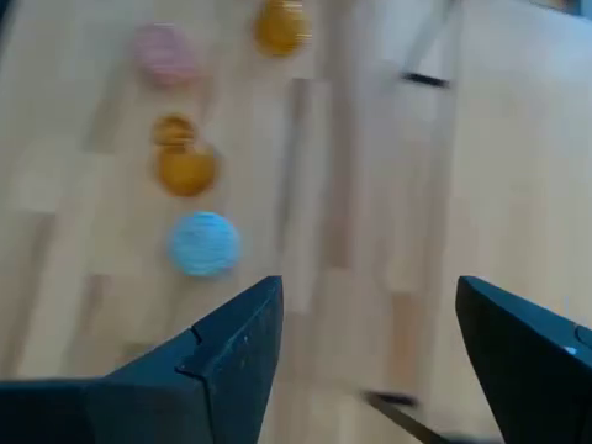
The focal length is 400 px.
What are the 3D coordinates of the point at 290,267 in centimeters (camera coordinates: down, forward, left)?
(4.9, 43.5, 0.5)

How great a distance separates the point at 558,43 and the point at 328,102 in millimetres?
249

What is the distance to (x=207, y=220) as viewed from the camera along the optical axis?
0.405 meters

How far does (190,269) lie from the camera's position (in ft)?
1.279

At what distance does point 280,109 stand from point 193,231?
184 mm

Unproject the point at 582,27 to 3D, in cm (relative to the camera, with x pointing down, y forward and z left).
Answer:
(-19.3, 36.3, -28.3)

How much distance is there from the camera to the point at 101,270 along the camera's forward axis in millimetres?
420

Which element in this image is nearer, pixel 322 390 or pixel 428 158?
pixel 322 390

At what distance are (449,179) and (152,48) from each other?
36.7cm

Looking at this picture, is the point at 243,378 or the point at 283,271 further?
the point at 283,271

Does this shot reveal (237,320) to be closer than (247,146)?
Yes

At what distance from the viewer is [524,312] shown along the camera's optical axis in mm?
76

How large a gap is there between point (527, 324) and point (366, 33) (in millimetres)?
521

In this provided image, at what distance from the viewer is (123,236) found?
43.0 cm

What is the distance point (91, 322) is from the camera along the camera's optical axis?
40.8 centimetres

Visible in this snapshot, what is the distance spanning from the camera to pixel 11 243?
420mm

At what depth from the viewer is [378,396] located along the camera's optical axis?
410mm

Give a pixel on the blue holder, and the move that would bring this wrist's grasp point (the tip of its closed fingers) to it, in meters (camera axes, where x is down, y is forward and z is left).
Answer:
(204,242), offset (0.001, 0.287, 0.109)
